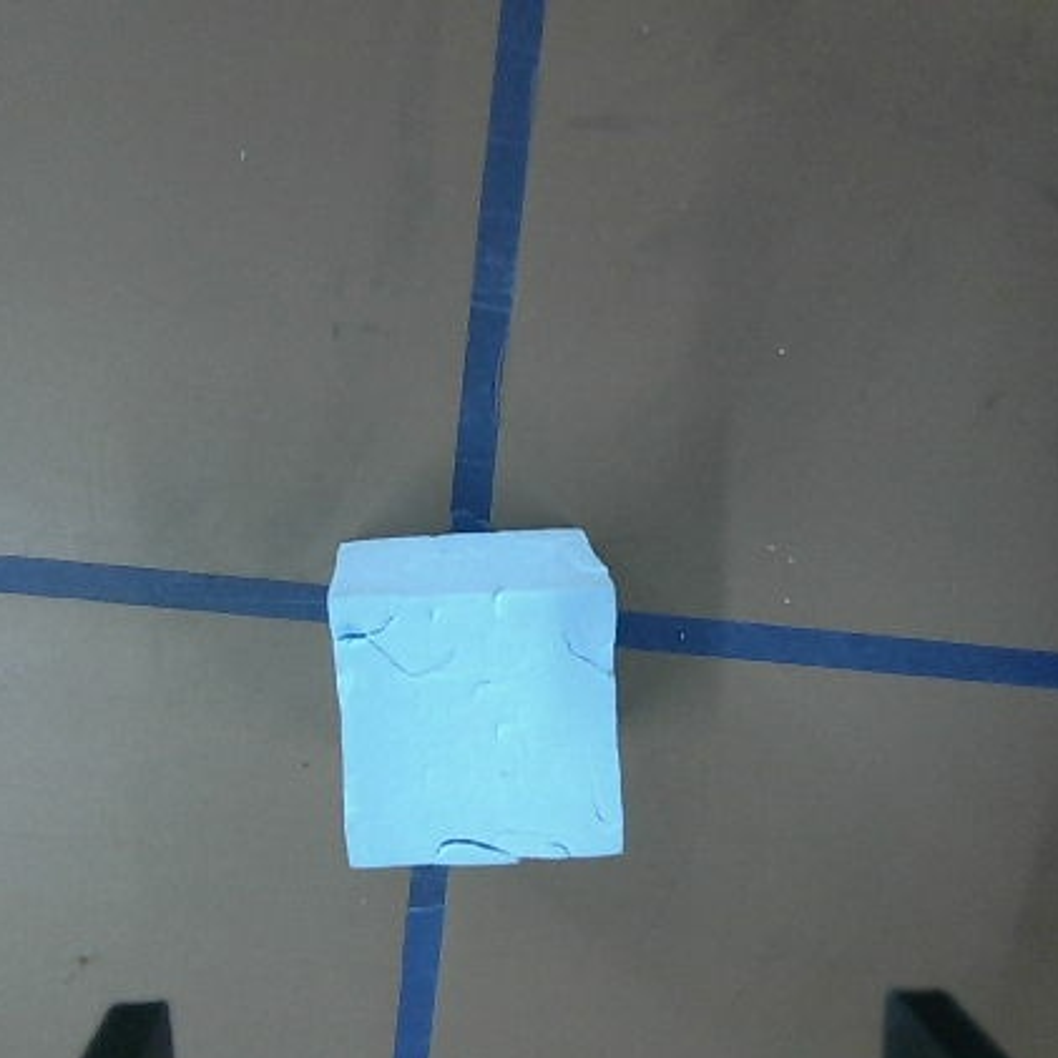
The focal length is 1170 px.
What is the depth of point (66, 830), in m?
0.31
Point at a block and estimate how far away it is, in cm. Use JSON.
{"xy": [471, 639], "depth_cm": 23.8}
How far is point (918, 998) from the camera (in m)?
0.14
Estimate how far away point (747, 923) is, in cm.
32.1
